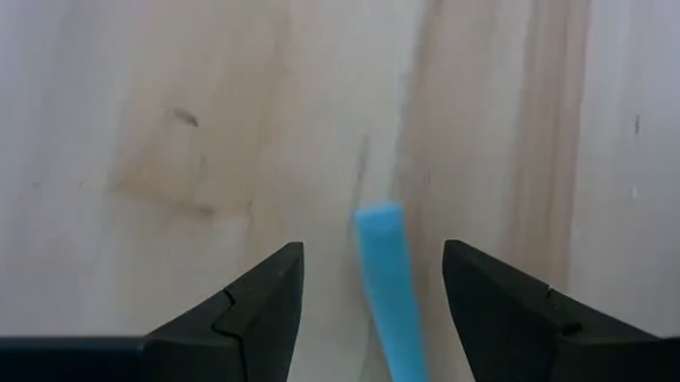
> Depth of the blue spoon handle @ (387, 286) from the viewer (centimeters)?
Roughly 12.6 centimeters.
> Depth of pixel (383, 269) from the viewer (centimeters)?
Roughly 12.6 centimeters.
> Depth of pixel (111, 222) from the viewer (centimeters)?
Roughly 11.4 centimeters.
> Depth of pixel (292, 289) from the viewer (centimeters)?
Roughly 8.8 centimeters.
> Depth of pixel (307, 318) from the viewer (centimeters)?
Roughly 12.3 centimeters.
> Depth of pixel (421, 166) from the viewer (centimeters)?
Roughly 13.3 centimeters.
